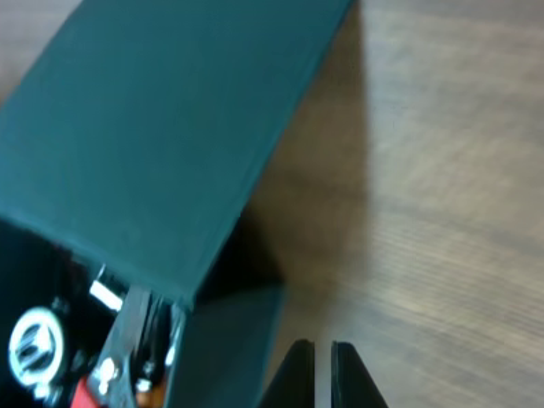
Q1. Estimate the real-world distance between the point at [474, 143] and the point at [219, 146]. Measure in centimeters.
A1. Approx. 12.2 centimeters.

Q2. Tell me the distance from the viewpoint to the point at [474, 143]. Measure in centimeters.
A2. Approx. 20.3 centimeters.

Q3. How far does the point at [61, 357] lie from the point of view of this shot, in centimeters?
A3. Approx. 27.8 centimeters.

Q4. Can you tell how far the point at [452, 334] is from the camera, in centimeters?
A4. Approx. 21.0 centimeters.

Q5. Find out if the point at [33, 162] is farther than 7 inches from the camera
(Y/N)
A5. Y.

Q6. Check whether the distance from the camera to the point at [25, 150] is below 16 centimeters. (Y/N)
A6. N.

